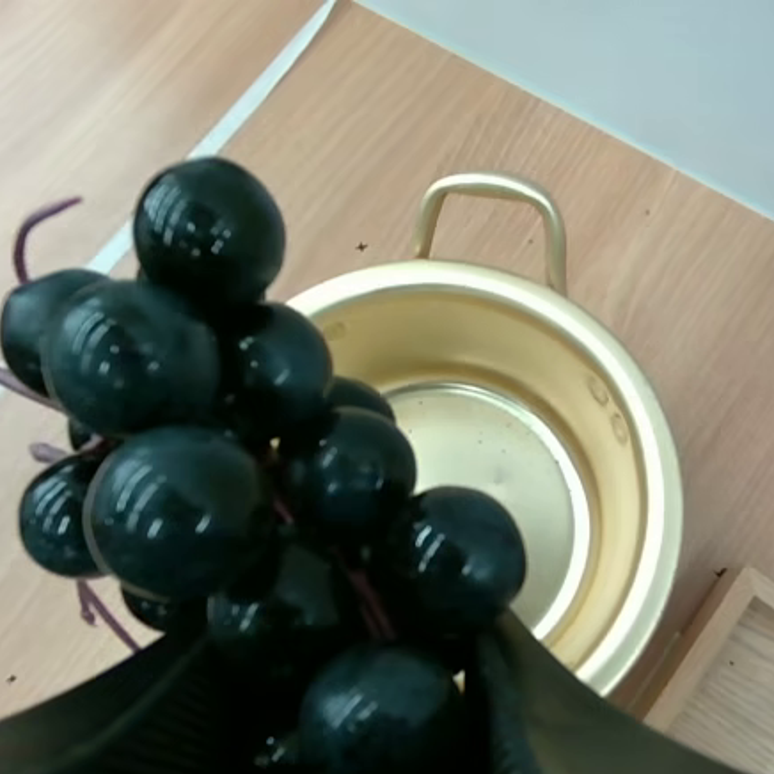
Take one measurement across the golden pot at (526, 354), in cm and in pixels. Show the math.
Real span ≈ 14.4 cm
Opposite edges: (415, 244), (665, 601)
Span in the image = sqrt((665 - 415)^2 + (601 - 244)^2) = 436 px
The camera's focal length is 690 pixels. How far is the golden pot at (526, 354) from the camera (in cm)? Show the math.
Depth = focal length * real span / span in the image = 690 * 14.4 / 436 = 22.8 cm
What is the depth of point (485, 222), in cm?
32.5
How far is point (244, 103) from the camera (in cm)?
35.9
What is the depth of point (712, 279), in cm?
30.5
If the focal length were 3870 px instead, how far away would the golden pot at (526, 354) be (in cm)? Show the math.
Depth = focal length * real span / span in the image = 3870 * 14.4 / 436 = 127.8 cm
